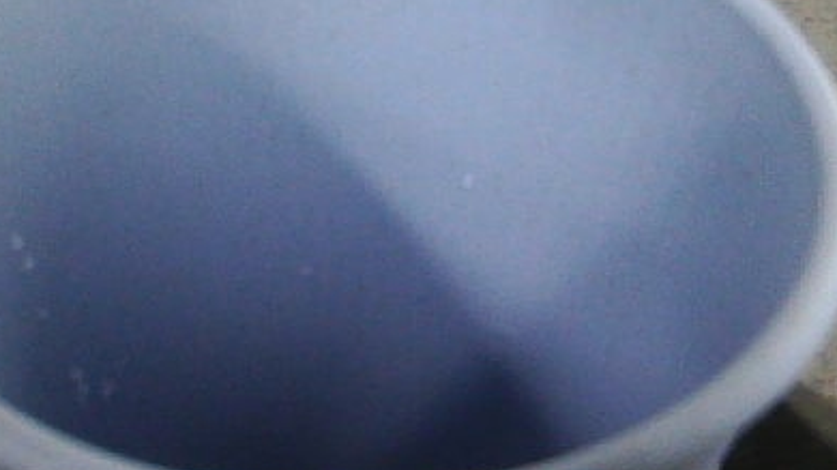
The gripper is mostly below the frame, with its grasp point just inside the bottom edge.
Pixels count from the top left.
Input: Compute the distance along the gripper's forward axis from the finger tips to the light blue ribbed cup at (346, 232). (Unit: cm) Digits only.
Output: 2.2
